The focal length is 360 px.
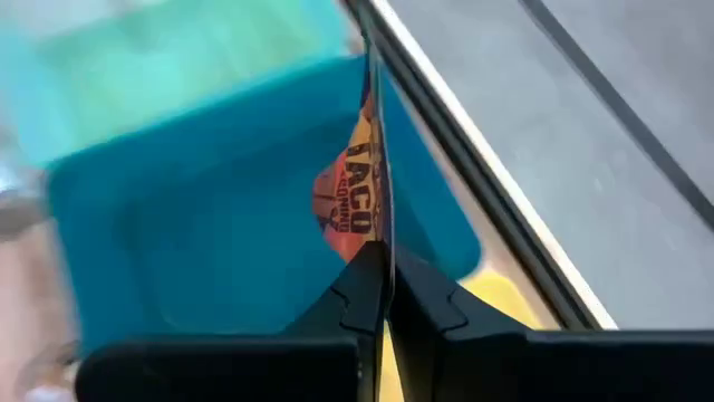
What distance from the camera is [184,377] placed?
0.117 feet

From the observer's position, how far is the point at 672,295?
1138 mm

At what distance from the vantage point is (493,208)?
30.2 cm

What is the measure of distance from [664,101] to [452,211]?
5.364 ft

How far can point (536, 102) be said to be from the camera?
4.387 ft

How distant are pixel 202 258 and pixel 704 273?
5.066 ft

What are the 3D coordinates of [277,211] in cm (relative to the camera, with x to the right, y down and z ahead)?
(-6.6, 1.0, 30.8)

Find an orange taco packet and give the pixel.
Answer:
[356, 192]

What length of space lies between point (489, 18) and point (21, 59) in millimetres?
1517

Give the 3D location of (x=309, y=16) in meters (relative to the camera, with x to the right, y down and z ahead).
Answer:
(-0.046, -0.186, 0.366)

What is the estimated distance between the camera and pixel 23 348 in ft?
0.88

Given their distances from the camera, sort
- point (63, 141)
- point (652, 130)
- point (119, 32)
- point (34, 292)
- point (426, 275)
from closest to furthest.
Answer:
1. point (426, 275)
2. point (34, 292)
3. point (63, 141)
4. point (119, 32)
5. point (652, 130)

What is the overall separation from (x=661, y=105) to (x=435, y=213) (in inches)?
62.87

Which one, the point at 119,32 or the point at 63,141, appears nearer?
the point at 63,141

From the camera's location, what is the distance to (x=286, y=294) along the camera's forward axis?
29.1 centimetres

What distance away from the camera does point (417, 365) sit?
0.08m

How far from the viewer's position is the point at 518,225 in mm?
298

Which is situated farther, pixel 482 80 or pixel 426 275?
pixel 482 80
